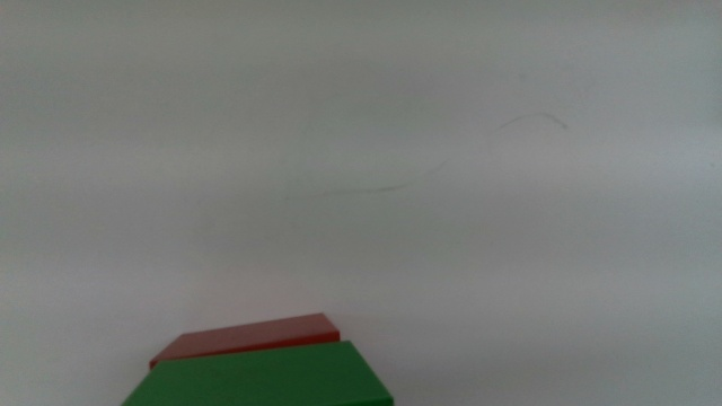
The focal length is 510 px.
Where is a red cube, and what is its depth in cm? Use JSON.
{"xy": [249, 337], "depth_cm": 16.6}
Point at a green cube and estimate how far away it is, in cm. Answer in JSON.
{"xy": [265, 378], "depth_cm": 13.0}
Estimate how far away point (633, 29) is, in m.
0.17
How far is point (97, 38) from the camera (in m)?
0.18
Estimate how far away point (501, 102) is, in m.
0.17
